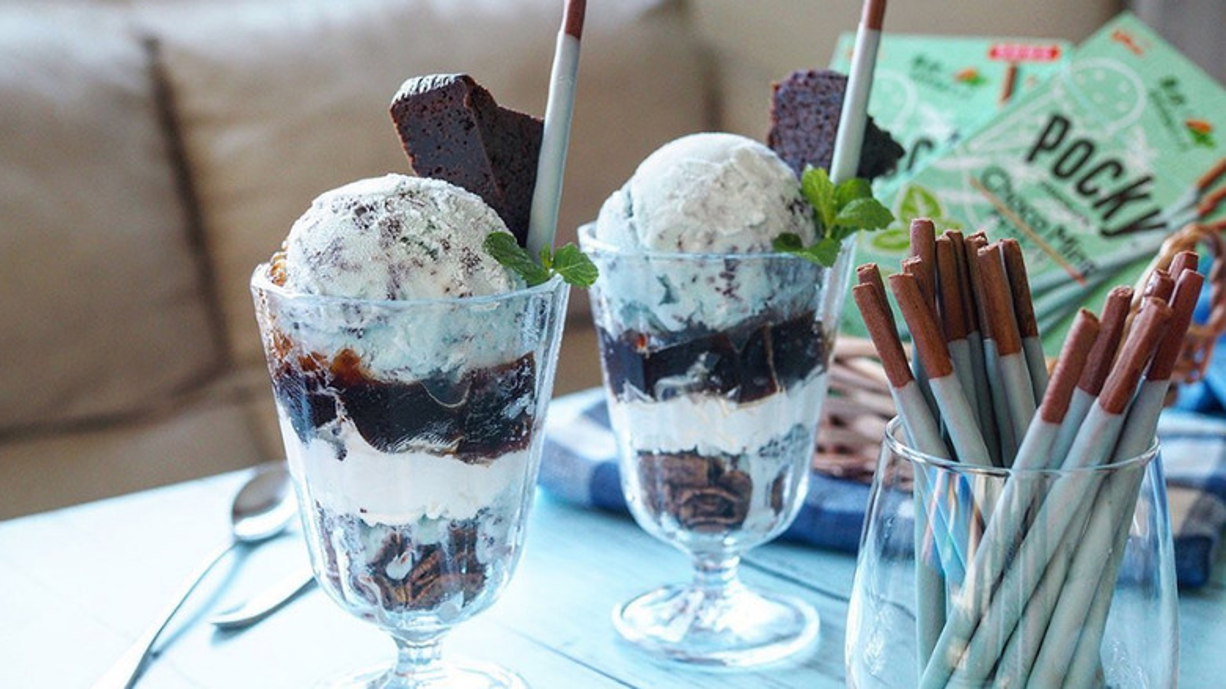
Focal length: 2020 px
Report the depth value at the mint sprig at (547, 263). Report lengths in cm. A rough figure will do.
60 cm from the camera.

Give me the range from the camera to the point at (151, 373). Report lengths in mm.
It's roughly 1174 mm from the lens.

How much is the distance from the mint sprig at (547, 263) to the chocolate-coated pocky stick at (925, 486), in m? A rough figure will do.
Looks like 0.15 m.

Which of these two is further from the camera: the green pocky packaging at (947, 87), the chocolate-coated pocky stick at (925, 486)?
The farther one is the green pocky packaging.

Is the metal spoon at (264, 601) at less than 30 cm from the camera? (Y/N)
N

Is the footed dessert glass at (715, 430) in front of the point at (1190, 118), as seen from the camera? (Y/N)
Y

